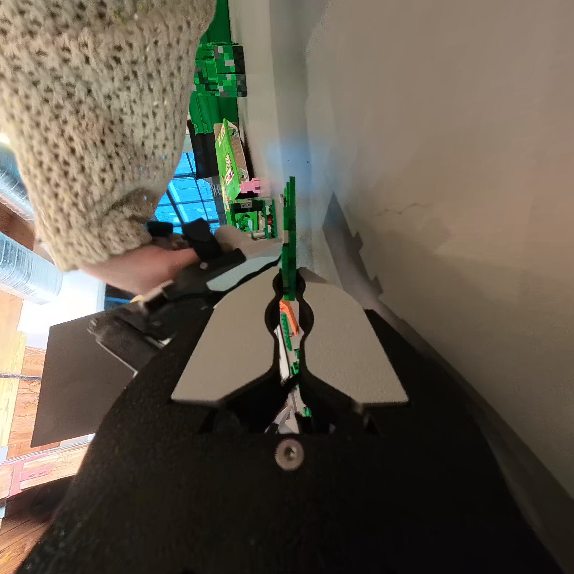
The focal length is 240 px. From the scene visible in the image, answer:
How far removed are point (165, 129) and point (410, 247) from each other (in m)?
0.18

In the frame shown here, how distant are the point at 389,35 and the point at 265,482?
0.13 m

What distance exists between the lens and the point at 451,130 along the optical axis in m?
0.06

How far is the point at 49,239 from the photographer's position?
175mm

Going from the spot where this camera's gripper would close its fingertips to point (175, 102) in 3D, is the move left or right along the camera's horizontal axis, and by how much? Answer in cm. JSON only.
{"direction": "left", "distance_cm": 7.7}

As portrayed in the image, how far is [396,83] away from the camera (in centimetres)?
8.1

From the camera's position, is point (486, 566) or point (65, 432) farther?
point (65, 432)

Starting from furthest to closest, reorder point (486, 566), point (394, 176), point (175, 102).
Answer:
point (175, 102), point (394, 176), point (486, 566)

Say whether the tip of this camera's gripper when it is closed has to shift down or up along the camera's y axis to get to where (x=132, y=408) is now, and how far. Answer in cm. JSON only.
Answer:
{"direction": "down", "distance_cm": 4.0}

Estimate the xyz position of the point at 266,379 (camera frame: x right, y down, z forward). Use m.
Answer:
(-0.006, 0.027, 0.069)

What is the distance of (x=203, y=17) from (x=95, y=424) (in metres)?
0.71

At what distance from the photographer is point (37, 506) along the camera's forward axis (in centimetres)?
267.2

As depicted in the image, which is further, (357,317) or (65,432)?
(65,432)

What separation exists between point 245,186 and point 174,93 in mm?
313

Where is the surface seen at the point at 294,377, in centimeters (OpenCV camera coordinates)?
(1.1, 12.6, 33.5)

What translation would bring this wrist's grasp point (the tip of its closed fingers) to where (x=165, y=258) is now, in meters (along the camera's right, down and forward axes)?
(-0.101, -0.014, 0.055)

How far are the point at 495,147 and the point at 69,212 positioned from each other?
8.78 inches

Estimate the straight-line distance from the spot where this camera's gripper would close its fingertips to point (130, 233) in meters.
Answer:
0.14

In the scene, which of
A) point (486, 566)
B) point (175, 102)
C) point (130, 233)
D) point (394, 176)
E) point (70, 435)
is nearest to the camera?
point (486, 566)

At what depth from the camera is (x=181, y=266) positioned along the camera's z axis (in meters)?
0.20

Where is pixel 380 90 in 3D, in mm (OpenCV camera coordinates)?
(34, -73, 89)

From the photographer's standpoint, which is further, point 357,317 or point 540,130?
point 357,317

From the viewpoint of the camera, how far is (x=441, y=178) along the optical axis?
2.75 inches

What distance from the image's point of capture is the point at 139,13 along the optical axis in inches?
5.04

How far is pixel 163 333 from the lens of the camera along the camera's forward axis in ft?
0.69

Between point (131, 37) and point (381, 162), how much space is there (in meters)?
0.15

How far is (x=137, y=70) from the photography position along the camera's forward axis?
0.461 ft
